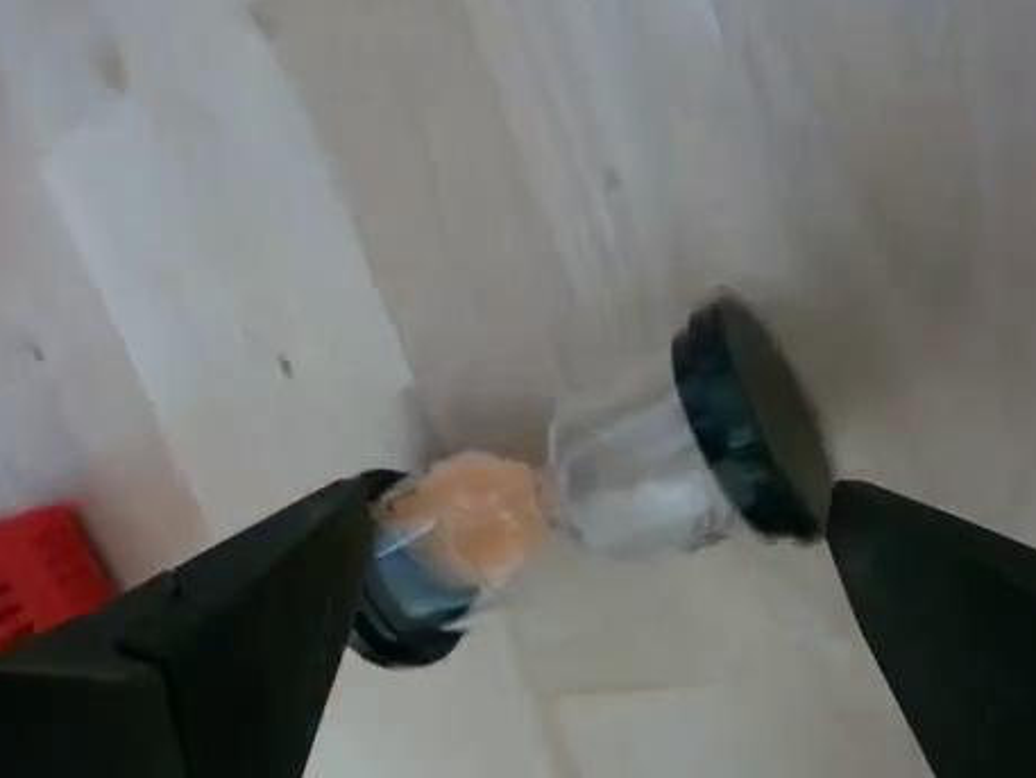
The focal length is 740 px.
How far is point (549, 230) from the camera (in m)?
0.155
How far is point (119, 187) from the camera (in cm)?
19.4
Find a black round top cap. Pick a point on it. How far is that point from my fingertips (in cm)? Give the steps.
Where the fingertips would meet: at (597, 506), depth ≈ 11.0 cm
Black round top cap: at (742, 395), depth ≈ 11.2 cm
Ahead = object depth − fingertip depth = 11.2 − 11.0 = 0.2 cm
Right of the fingertips ≈ 2.2 cm
Down from the fingertips ≈ -1.6 cm
Distance = √(ahead² + right² + down²) = √(0.2² + 2.2² + (-1.6)²) = 2.7 cm
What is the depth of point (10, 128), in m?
0.202
